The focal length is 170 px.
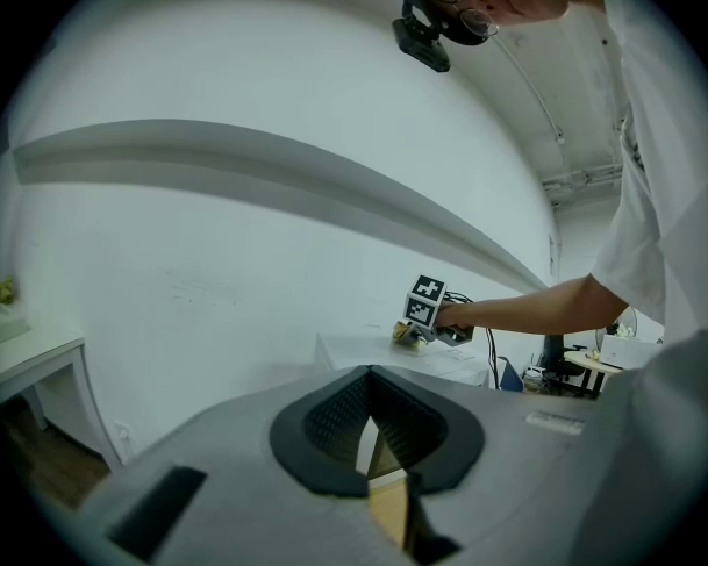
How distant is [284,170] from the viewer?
1.762 ft

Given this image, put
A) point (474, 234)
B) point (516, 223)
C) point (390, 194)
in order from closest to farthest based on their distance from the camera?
1. point (390, 194)
2. point (474, 234)
3. point (516, 223)

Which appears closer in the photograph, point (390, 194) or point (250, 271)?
point (250, 271)

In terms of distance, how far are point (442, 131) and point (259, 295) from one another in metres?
1.093

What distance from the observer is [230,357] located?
1.542ft

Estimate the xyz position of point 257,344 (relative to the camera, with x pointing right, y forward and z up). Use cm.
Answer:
(-31.1, 50.8, -19.6)

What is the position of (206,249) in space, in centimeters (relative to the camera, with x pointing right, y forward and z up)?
(-45.4, 44.8, 10.5)

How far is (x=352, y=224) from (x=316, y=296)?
0.988 ft

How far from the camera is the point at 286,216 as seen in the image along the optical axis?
0.551m

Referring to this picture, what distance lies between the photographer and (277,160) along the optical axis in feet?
1.613

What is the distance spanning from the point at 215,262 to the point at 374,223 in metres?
0.584

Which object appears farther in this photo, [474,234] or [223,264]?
[474,234]

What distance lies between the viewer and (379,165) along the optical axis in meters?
0.503

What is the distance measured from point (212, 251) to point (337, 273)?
419 millimetres

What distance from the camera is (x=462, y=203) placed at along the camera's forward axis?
0.678 m

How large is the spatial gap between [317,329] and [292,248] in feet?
0.952

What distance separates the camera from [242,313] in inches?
19.39

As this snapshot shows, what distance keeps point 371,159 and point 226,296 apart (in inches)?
24.51

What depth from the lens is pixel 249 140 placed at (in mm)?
392

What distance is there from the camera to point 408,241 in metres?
0.758

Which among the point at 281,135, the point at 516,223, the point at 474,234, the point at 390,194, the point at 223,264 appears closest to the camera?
the point at 281,135

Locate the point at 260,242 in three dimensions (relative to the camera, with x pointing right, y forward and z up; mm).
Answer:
(-297, 519, 130)

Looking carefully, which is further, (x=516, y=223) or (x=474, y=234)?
(x=516, y=223)
